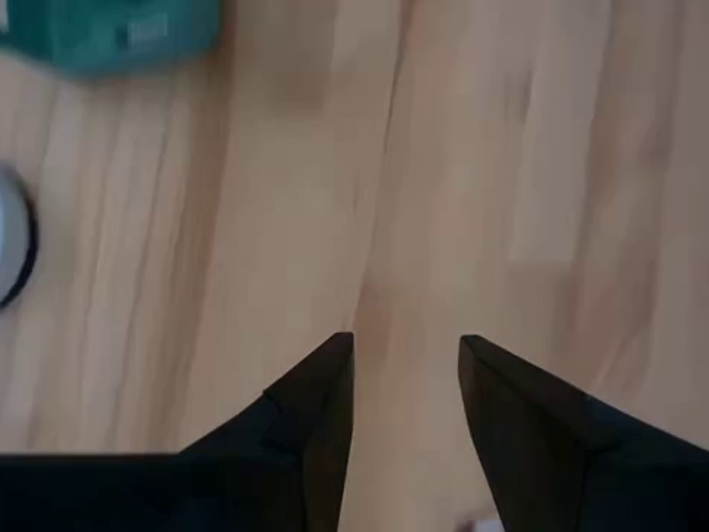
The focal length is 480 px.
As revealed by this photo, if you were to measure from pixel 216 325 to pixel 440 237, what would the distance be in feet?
0.545

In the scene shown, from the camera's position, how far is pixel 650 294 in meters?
0.299

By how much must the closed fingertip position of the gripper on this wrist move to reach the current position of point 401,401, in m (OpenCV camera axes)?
(0.019, 0.069, 0.204)

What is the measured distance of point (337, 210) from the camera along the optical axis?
1.081 feet

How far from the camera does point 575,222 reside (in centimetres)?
30.9

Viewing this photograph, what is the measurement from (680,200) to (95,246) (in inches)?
15.86

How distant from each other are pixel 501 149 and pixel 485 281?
0.089 m

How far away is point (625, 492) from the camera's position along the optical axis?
50 mm

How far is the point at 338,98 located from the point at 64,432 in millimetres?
309

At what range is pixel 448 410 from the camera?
309mm

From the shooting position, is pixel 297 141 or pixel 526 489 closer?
pixel 526 489

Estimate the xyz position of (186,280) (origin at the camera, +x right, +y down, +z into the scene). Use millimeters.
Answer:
(-119, 10, 340)

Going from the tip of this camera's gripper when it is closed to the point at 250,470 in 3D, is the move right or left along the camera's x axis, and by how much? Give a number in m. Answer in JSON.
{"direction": "left", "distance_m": 0.020}

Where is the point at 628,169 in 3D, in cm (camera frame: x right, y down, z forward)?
(17.8, -6.3, 30.7)

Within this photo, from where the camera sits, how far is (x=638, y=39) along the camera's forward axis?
313 mm

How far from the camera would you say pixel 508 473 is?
0.261ft

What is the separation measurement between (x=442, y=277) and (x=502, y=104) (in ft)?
0.406

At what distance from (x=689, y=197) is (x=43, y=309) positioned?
0.453 m

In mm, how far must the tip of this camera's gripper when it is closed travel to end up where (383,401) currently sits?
217

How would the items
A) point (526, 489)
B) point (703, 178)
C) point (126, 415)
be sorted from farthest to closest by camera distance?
point (126, 415) > point (703, 178) > point (526, 489)

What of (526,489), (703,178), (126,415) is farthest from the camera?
(126,415)

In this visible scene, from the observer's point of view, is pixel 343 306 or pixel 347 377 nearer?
pixel 347 377

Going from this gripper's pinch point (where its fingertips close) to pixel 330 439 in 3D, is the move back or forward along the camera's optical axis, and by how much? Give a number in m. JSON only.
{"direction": "back", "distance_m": 0.035}

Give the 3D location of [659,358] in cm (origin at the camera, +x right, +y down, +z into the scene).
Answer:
(19.2, 5.8, 29.6)

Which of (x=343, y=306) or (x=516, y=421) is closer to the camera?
(x=516, y=421)

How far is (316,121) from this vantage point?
0.336 m

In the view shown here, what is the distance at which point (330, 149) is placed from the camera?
0.334 m
